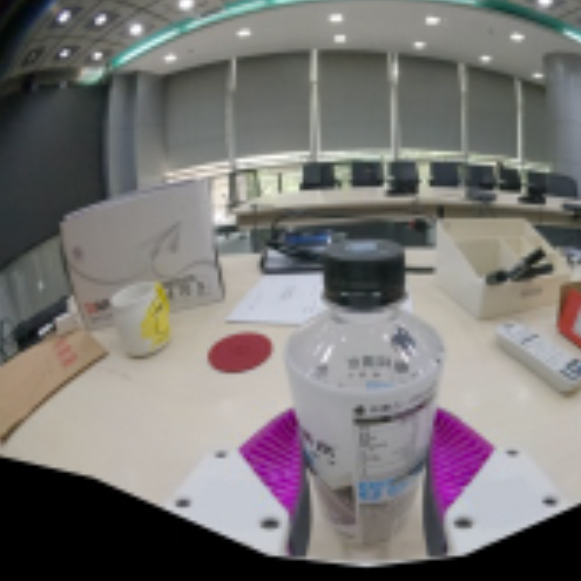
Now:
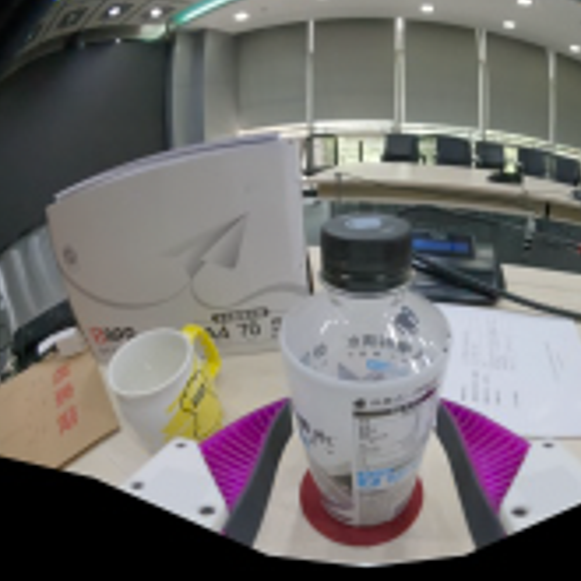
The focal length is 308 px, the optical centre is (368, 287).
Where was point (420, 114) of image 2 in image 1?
[335, 141]
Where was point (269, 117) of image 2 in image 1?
[194, 157]
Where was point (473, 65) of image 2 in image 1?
[385, 88]
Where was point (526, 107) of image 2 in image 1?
[437, 122]
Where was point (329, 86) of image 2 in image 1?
[249, 122]
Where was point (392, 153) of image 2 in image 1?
[309, 181]
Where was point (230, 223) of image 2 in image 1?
[173, 226]
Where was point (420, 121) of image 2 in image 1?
[335, 148]
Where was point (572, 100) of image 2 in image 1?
[483, 109]
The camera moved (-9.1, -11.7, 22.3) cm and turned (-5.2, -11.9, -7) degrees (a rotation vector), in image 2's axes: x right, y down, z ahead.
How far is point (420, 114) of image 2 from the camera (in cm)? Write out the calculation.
Same point in image 1: (335, 141)
Lens distortion: too large to triangulate
Depth ≈ 427.4 cm
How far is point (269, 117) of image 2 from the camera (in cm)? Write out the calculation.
Same point in image 1: (194, 157)
Lens distortion: too large to triangulate
Depth ≈ 428.8 cm
